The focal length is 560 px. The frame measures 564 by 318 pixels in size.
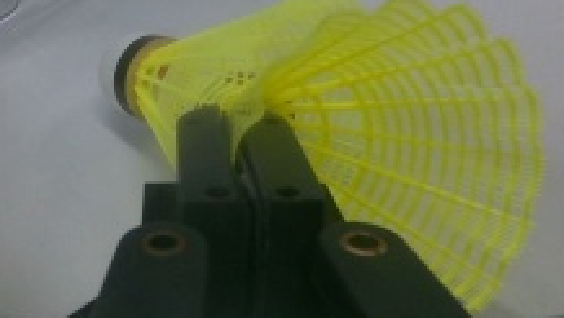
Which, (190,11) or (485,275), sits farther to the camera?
(190,11)

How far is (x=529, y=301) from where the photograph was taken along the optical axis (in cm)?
14.0

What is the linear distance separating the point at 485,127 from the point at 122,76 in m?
0.098

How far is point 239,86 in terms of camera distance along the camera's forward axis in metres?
0.120

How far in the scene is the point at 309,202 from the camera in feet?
0.262

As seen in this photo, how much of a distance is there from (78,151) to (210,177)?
0.101 meters

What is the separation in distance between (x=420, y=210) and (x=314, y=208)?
0.189ft

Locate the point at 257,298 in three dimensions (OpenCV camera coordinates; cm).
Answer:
(-0.4, 2.0, 8.2)

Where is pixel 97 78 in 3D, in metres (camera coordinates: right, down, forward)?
(-0.066, -0.028, 0.191)

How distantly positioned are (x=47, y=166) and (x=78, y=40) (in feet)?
0.200

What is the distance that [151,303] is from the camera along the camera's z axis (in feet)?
0.197

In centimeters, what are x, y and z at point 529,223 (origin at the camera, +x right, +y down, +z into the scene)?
(5.3, 1.4, 13.6)

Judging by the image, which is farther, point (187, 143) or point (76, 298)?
point (76, 298)

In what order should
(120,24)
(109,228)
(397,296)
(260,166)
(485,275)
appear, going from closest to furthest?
(397,296)
(260,166)
(485,275)
(109,228)
(120,24)

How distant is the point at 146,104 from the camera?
16.0 cm

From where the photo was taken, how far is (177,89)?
0.137 metres

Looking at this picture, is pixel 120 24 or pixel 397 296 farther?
pixel 120 24

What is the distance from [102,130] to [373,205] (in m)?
0.090

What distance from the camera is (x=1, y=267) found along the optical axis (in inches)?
5.76

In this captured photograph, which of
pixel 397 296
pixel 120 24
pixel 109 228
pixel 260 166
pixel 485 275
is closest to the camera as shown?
pixel 397 296

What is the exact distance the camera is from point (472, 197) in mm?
131

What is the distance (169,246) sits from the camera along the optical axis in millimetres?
72

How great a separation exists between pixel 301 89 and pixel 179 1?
107 millimetres
